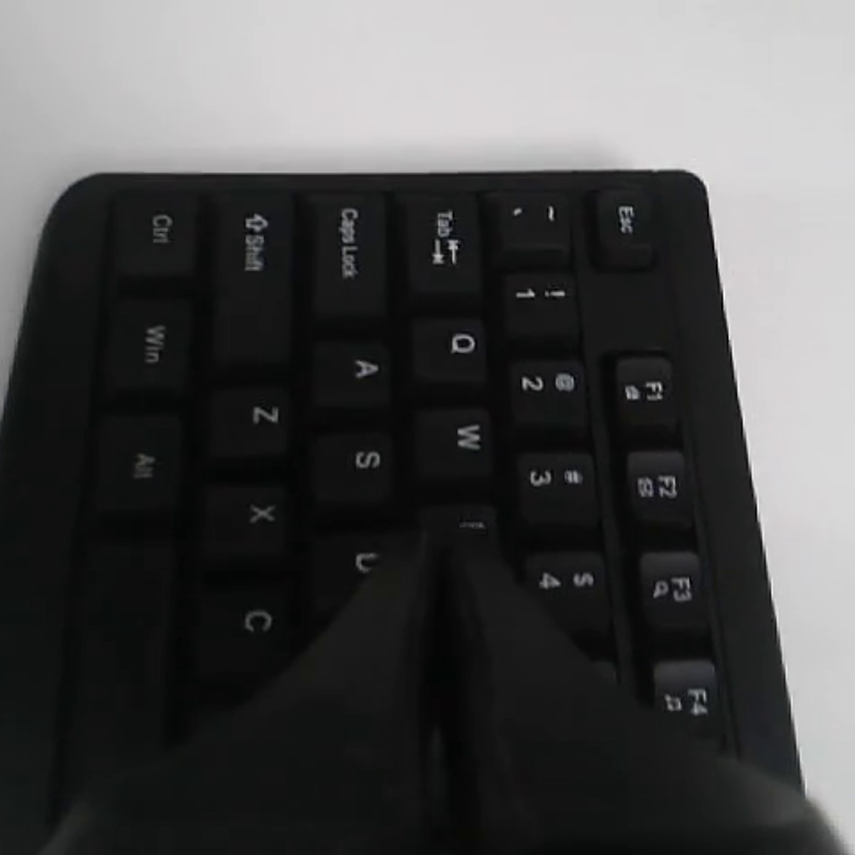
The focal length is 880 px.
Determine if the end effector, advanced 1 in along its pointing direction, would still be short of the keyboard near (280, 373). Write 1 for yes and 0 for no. 1
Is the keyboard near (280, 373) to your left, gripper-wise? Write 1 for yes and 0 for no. 1
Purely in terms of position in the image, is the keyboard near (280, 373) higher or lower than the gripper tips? higher
